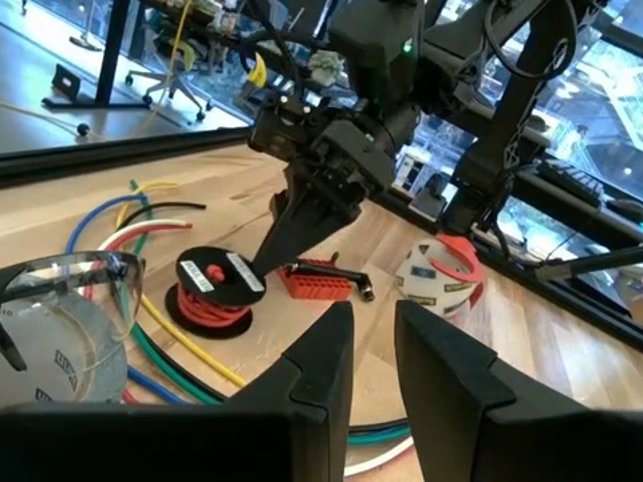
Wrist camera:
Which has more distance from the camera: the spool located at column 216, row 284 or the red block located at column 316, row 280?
red block
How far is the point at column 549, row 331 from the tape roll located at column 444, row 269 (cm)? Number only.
23.6
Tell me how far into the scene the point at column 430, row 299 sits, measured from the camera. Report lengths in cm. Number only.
46.5
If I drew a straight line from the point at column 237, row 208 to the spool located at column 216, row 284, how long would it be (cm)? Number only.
21.3
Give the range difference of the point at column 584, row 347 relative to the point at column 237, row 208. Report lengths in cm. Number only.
8.1
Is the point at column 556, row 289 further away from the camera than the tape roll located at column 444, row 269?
yes
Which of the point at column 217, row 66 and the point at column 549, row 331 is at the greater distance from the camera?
point at column 217, row 66
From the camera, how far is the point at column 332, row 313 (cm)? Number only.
9.2
